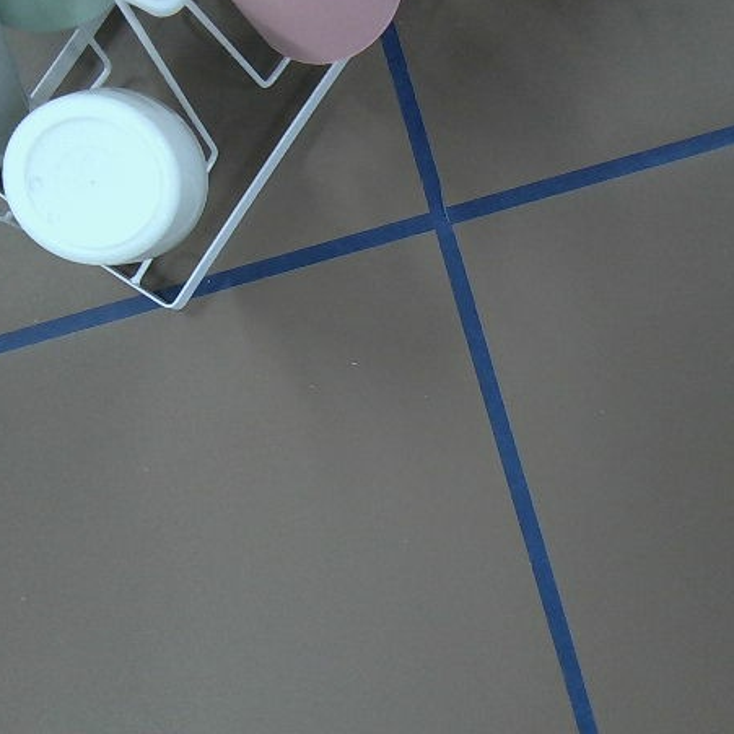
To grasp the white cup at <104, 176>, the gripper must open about 7.3 centimetres.
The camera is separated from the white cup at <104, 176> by 25.9 centimetres.
